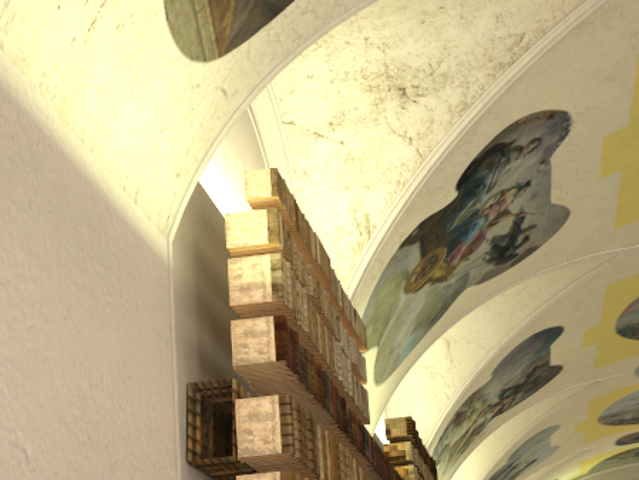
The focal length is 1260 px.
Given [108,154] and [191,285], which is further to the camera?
[191,285]

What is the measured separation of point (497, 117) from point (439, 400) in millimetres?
8153

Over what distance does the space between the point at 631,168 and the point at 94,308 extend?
992 centimetres

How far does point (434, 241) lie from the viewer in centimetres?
1312

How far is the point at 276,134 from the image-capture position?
1136 cm

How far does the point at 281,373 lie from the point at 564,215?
26.3ft

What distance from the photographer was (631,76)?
40.6 feet

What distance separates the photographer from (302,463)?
7811mm

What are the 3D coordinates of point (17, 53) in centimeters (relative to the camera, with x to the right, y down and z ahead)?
(-124, -76, 547)

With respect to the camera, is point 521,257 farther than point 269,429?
Yes

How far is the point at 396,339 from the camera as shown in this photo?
14188 mm

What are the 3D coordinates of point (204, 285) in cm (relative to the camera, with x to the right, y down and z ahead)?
(-77, 31, 857)

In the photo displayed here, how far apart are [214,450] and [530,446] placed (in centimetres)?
2041

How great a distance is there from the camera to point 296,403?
305 inches

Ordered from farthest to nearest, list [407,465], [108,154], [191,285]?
[407,465] > [191,285] > [108,154]

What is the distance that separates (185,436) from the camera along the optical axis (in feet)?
24.9

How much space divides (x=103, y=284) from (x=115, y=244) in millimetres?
345

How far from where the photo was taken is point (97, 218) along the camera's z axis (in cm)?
624

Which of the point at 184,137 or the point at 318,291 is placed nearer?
the point at 184,137

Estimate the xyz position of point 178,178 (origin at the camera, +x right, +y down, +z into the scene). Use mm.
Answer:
(-804, -345, 7453)

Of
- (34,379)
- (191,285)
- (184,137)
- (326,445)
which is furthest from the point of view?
(326,445)

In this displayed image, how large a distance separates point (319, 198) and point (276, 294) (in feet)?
13.3

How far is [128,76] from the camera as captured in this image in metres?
6.54
